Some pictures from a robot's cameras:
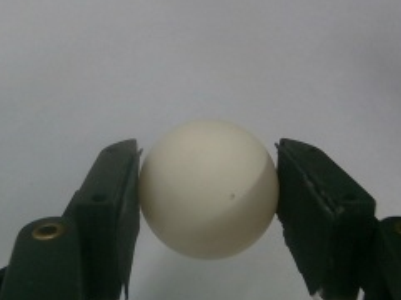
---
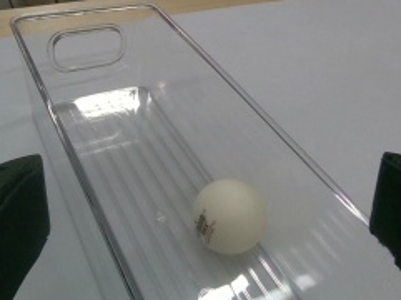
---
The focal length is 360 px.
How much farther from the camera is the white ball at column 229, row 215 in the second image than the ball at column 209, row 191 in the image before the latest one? 10.2 centimetres
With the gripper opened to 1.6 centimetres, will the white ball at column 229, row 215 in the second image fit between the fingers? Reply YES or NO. NO
